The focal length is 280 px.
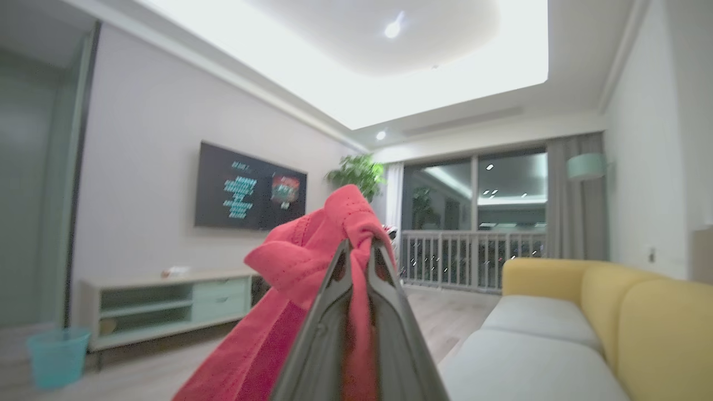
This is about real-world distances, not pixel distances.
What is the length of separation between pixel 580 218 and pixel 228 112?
12.150 feet

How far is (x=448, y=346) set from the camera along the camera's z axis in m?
1.999

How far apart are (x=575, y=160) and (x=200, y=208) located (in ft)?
11.419

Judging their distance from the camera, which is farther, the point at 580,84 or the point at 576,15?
the point at 580,84

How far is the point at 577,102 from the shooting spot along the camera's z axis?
9.842ft

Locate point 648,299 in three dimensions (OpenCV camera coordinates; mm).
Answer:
(1041, 357, 937)

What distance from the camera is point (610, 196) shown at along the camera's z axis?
2686mm

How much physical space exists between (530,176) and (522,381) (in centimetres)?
317.1

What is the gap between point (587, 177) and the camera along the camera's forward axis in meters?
2.691

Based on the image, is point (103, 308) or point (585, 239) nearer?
point (103, 308)

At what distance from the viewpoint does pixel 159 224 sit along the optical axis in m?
2.058

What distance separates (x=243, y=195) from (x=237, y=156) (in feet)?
1.212

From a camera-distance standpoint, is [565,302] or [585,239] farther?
[585,239]

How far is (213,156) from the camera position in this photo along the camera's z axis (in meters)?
2.351

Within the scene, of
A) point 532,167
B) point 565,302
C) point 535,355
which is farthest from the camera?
point 532,167

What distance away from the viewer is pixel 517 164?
3517mm

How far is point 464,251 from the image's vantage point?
3.693m

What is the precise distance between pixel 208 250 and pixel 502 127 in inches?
140.11

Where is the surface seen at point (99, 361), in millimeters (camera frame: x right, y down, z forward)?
(-1546, 973, 1584)

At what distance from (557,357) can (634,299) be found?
400mm

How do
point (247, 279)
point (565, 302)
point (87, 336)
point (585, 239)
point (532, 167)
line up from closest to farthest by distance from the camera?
1. point (87, 336)
2. point (565, 302)
3. point (247, 279)
4. point (585, 239)
5. point (532, 167)

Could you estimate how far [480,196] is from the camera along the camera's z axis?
3734 millimetres

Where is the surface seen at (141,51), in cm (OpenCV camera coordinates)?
(-159.3, -110.0, 197.9)
